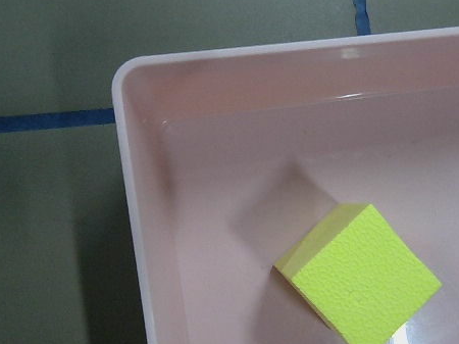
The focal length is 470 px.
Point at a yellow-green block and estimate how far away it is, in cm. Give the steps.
Position in the image: (352, 267)
Opposite edges: (318, 314), (399, 239)
Apparent size = sqrt((399 - 318)^2 + (314 - 239)^2) = 110 px
Physical size: about 6.0 cm
Distance = focal length * physical size / apparent size = 470 * 6.0 / 110 = 25.6 cm
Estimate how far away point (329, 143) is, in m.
0.322
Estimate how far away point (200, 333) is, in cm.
30.3
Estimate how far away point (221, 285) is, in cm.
30.6
